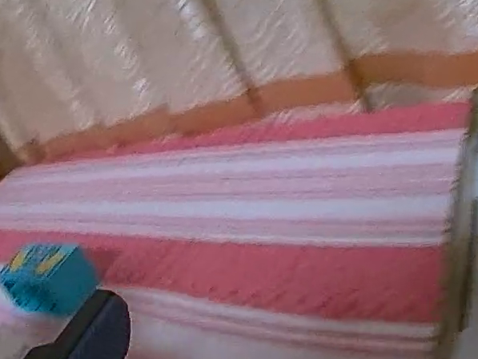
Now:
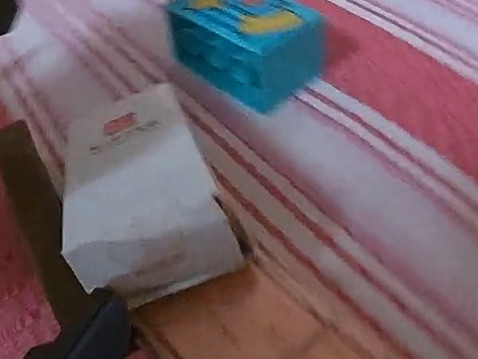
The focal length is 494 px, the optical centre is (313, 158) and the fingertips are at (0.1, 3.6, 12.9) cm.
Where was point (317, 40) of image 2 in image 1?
[81, 260]
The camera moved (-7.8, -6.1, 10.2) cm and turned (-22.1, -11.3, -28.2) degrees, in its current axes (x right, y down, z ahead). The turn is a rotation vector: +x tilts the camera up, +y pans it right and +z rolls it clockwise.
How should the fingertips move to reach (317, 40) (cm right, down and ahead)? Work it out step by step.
Match in image 1: (81, 260)
Lens distortion: too large to triangulate
Depth by eye ≈ 20.1 cm
Right of the camera = (x − centre x) × depth / focal length = (317 − 313) × 20.1 / 494 = 0.2 cm
Down from the camera = (y − centre y) × depth / focal length = (40 − 158) × 20.1 / 494 = -4.8 cm
Offset = (right, down, depth) − fingertips = (0.2, -4.8, 20.1) − (0.1, 3.6, 12.9) = (0.1, -8.4, 7.2) cm
Would closing now pinch that exact spot? no
